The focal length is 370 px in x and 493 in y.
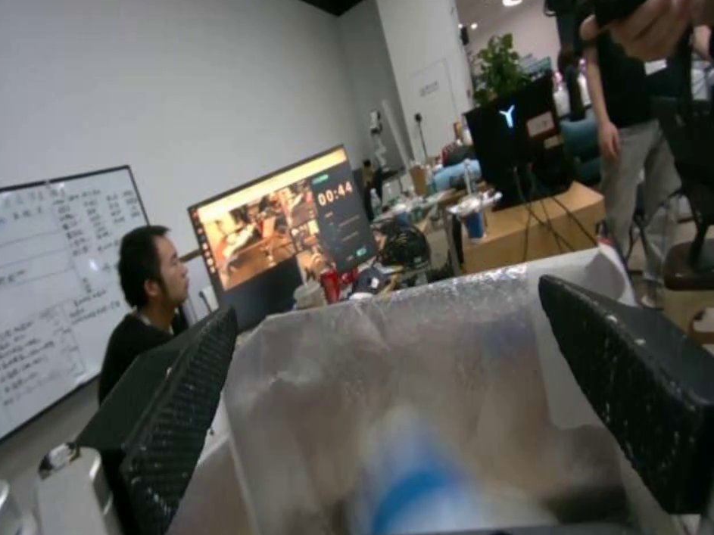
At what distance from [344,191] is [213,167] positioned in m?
2.186

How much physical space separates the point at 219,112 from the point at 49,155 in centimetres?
150.5

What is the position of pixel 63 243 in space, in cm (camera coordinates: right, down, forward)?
(-165.3, -10.3, 205.0)

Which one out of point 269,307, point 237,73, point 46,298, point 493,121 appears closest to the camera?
point 269,307

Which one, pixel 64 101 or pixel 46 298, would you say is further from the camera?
pixel 64 101

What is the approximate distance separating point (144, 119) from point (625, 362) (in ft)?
10.565

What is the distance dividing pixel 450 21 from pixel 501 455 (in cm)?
593.1

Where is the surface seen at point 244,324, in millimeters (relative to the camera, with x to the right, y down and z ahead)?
(-387, 146, 1260)

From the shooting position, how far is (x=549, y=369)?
267mm

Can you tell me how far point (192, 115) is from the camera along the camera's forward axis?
3.126 meters

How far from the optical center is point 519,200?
5.485 feet

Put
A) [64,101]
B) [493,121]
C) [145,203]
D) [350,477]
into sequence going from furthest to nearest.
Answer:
1. [145,203]
2. [64,101]
3. [493,121]
4. [350,477]

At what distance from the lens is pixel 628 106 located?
1.949 meters

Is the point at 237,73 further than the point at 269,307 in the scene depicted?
Yes

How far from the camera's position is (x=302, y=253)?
4.461 feet

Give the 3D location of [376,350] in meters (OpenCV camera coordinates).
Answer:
(0.017, 0.055, 0.326)

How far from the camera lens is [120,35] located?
267.3 cm

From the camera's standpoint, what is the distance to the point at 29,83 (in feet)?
6.935

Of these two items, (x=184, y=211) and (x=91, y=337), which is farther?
(x=184, y=211)

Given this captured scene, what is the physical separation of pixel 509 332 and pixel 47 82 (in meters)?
2.891

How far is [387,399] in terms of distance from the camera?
333 millimetres

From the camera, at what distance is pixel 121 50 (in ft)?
8.706

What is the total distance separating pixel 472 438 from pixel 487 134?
1.567 m
